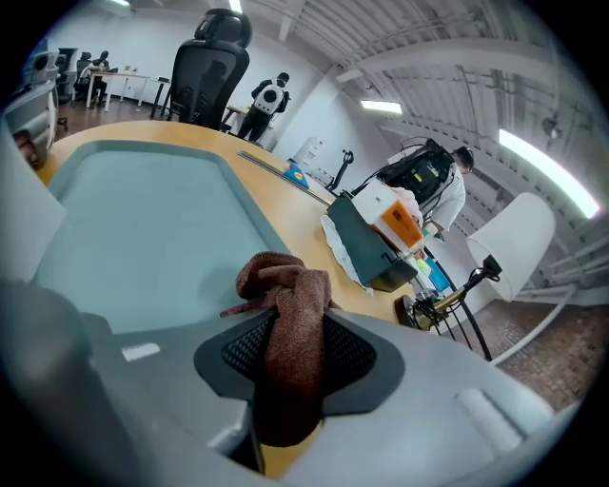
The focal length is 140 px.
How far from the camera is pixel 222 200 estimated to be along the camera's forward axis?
178 mm

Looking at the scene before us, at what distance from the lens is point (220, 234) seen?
0.465 ft

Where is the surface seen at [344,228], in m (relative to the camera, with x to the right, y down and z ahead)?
(0.094, -0.023, 0.310)

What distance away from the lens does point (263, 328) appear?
0.270ft

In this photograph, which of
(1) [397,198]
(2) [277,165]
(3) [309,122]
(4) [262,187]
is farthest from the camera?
(3) [309,122]

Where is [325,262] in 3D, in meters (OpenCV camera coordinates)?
(0.038, 0.037, 0.230)

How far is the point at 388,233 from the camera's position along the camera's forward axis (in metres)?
0.250

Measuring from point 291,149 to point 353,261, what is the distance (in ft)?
13.200

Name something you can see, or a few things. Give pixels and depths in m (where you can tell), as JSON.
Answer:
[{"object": "tray", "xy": [143, 220]}, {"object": "cloth", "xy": [286, 305], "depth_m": 0.101}]

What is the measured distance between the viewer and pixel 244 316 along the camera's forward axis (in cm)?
8.4

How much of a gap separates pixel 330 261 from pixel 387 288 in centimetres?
15.8

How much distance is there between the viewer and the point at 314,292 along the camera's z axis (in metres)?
0.102

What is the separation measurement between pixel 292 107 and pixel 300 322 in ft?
13.846

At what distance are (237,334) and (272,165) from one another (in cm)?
47.1

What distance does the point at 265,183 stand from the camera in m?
0.302

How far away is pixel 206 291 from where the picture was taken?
0.318 ft

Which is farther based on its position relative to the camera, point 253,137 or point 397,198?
point 253,137
